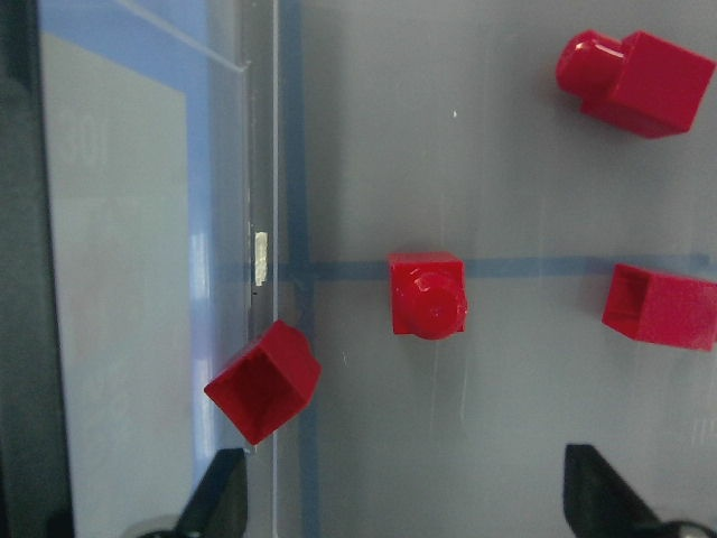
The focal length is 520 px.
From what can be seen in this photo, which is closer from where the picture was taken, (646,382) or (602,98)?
(602,98)

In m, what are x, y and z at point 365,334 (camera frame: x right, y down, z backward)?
(0.002, 0.033, -0.268)

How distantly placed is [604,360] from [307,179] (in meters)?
0.178

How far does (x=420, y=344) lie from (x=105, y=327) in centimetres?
16.0

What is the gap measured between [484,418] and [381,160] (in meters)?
0.144

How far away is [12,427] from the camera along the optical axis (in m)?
0.094

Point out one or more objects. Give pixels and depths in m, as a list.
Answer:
- hollow red cube-like block (263, 379): 0.213 m
- tiny bright red plastic block (427, 294): 0.208 m

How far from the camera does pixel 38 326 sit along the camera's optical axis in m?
0.093

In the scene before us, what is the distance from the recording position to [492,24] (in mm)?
246

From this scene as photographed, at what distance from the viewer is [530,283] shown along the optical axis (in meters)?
0.265

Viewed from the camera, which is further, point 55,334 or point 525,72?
point 525,72

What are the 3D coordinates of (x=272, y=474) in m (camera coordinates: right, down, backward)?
(-0.047, 0.109, -0.277)

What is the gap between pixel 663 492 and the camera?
0.279m

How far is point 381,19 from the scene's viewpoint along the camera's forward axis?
246 mm

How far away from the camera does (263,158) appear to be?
0.255m

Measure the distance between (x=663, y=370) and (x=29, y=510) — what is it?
28.0 cm

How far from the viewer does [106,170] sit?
15.2 cm

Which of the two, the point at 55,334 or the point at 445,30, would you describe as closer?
the point at 55,334
